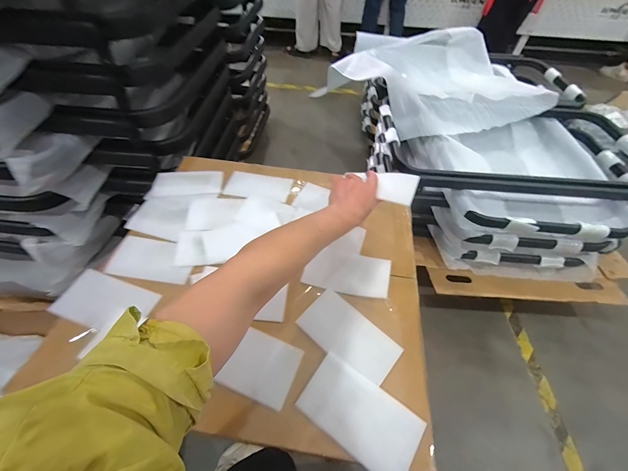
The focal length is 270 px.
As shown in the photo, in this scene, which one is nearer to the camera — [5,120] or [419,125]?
[5,120]

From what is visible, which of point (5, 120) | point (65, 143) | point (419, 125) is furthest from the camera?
point (419, 125)

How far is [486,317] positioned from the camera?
3.345 feet

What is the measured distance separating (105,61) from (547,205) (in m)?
1.317

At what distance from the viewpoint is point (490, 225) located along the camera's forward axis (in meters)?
0.855

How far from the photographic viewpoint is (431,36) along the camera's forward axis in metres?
1.632

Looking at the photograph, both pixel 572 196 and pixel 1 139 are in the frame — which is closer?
pixel 1 139

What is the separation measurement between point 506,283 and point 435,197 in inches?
16.85

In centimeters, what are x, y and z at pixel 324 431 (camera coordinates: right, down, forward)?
(1.3, 23.6, 32.7)

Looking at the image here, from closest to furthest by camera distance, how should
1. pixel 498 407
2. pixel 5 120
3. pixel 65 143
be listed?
1. pixel 5 120
2. pixel 65 143
3. pixel 498 407

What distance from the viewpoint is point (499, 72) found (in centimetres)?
153.8

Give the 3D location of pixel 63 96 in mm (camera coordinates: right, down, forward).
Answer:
(-510, -284, 552)

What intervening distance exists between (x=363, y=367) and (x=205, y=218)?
1.274 ft

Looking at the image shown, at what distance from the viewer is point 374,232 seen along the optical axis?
21.02 inches

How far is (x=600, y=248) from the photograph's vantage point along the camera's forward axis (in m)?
0.925

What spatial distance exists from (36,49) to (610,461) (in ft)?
5.820

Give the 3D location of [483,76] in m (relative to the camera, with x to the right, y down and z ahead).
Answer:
(0.969, -0.908, 1.549)

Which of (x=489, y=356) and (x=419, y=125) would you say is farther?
(x=419, y=125)

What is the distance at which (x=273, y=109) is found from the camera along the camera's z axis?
70.12 inches

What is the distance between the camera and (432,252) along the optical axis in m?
1.068

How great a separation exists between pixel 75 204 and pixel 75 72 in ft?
0.966

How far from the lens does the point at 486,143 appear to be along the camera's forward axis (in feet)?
3.871

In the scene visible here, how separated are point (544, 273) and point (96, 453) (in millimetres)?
1306
